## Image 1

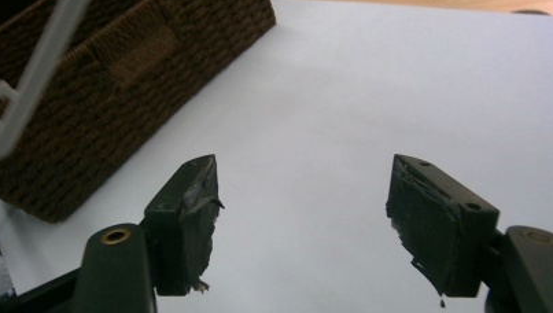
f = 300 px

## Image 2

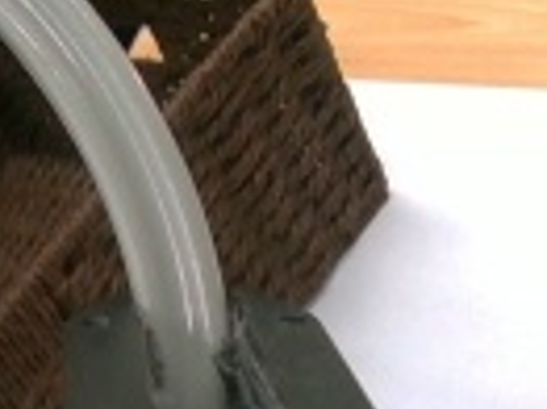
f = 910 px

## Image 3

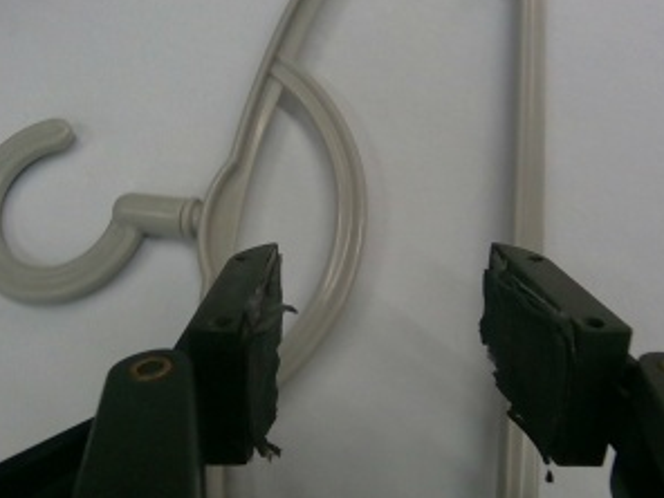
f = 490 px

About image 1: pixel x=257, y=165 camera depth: 11.1 in.
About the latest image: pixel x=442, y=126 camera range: 6.8 in.
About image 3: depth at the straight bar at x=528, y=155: 6.6 in.
